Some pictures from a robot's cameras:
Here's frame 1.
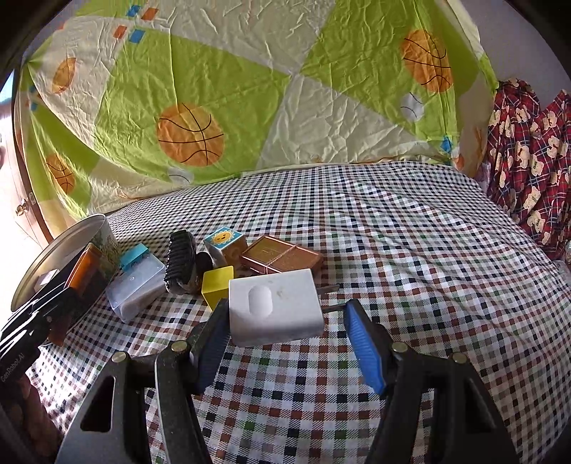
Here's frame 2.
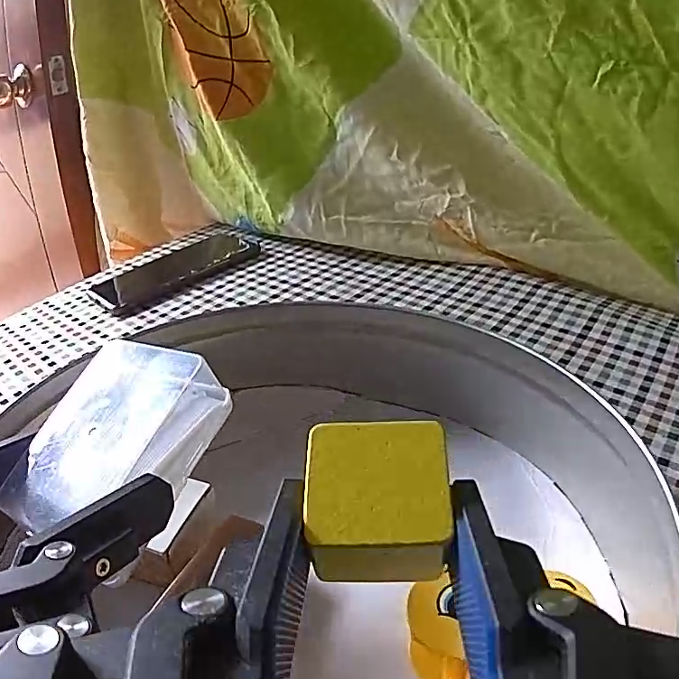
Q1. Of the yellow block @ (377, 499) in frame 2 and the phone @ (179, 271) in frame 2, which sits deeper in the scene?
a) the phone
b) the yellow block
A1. a) the phone

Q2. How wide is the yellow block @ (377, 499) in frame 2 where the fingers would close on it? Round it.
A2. 1 inch.

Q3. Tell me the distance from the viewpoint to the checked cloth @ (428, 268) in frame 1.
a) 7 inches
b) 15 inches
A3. a) 7 inches

